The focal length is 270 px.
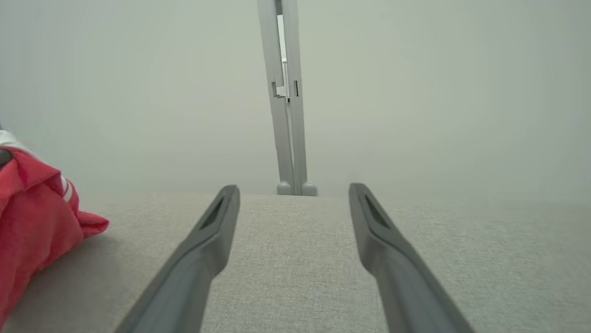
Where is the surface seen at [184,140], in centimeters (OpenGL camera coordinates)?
(-30.7, 7.3, -74.9)

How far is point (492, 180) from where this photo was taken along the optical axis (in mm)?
635

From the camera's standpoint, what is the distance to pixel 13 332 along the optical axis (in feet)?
0.749

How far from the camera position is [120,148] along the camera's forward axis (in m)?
0.806

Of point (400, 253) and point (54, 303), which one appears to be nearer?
point (400, 253)

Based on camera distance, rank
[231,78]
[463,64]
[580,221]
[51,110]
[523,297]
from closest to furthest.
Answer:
[523,297] < [580,221] < [463,64] < [231,78] < [51,110]

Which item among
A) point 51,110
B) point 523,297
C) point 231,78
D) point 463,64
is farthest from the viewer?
point 51,110

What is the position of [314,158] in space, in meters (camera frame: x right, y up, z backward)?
(0.050, 0.019, -0.699)

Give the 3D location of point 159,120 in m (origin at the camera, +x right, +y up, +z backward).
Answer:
(-0.371, 0.128, -0.738)

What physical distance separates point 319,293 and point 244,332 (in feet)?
0.240

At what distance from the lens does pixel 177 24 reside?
0.624 meters

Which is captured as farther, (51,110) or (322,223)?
(51,110)

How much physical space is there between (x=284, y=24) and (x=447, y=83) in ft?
1.176

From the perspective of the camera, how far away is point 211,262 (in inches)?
3.14

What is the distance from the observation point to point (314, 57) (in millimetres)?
601

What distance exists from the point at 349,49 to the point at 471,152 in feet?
1.149

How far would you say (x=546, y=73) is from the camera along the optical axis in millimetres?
533

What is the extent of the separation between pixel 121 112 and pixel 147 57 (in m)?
0.189

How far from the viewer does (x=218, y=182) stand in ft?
2.563

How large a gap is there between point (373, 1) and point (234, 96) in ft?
1.180

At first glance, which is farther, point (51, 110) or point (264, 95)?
point (51, 110)

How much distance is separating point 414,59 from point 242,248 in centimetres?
50.1

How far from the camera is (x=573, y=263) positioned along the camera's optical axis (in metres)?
0.264
